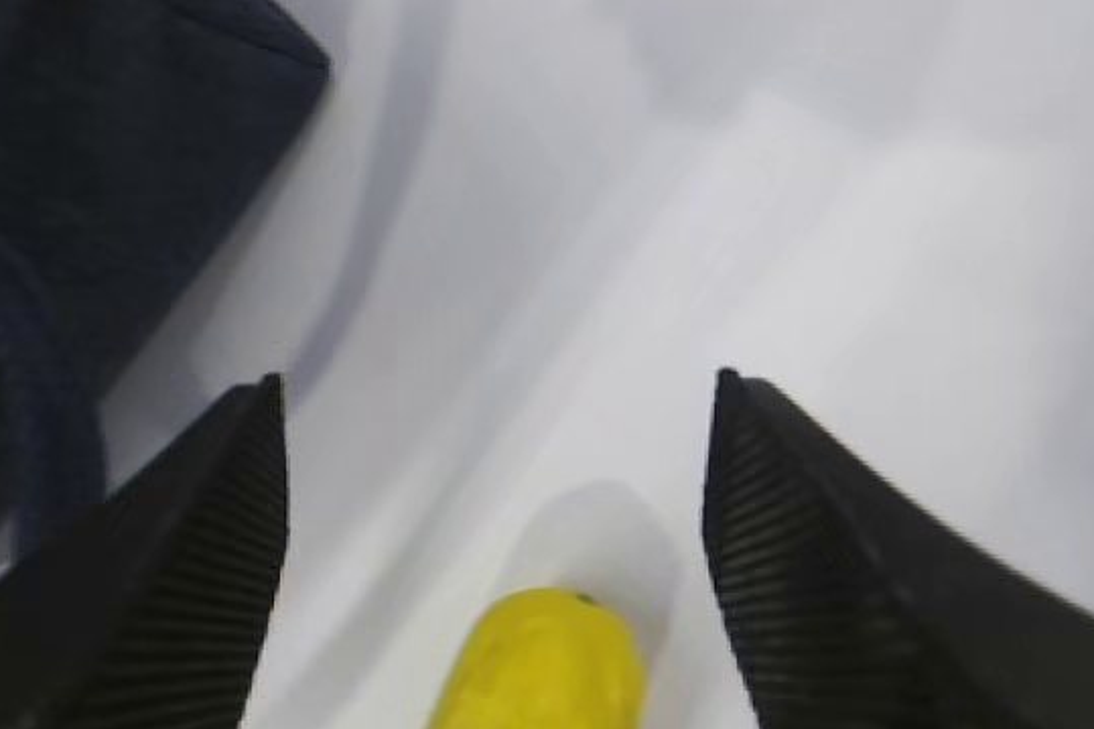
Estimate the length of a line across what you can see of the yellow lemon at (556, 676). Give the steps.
Real size ≈ 4.7 cm
Endpoints: (451, 676), (644, 676)
Apparent size = 644 - 451 = 193 px
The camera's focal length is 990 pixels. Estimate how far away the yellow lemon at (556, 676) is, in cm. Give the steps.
Distance = focal length × real size / apparent size = 990 × 4.7 / 193 = 24.1 cm
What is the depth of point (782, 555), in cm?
9.5
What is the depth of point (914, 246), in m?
0.258
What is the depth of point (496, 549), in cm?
26.5
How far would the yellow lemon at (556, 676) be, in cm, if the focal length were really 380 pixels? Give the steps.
Distance = focal length × real size / apparent size = 380 × 4.7 / 193 = 9.3 cm
